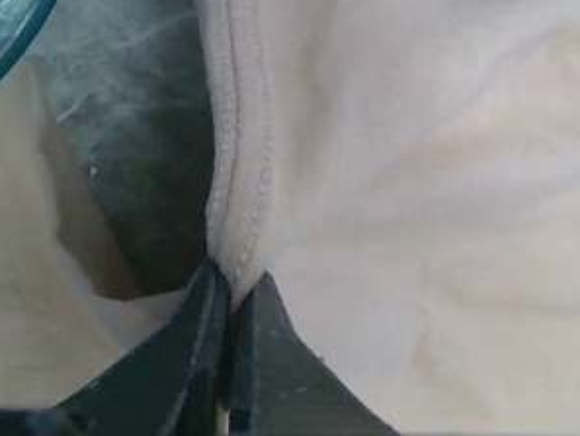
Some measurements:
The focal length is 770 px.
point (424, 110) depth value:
28.4 cm
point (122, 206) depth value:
27.6 cm
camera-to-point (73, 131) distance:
26.2 cm
